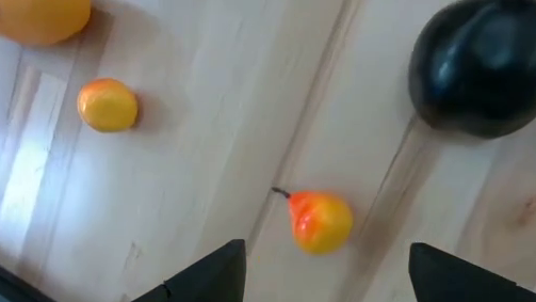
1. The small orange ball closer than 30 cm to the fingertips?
yes
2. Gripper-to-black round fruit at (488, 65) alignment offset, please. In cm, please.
right by 5.9, then up by 5.7
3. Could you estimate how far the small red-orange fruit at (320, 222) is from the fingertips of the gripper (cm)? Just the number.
5.7
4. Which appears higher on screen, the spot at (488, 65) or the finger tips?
the spot at (488, 65)
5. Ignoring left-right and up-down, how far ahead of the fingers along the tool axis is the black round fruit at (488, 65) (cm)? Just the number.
3.6
